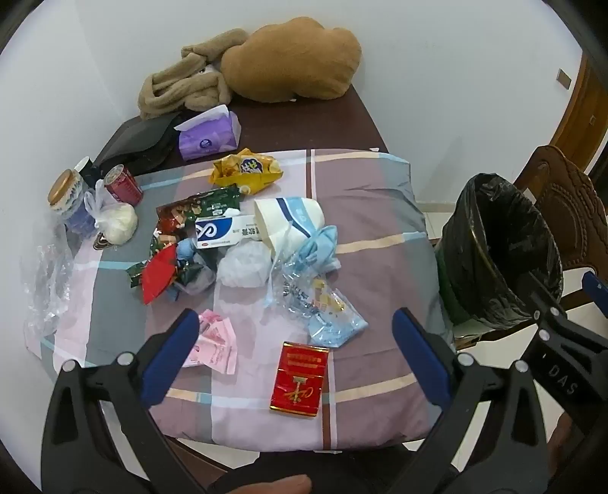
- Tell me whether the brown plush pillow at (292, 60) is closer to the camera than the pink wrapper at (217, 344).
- no
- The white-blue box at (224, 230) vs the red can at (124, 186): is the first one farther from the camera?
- no
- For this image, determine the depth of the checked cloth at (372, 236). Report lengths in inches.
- 13.7 inches
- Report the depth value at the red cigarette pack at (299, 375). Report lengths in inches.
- 9.6 inches
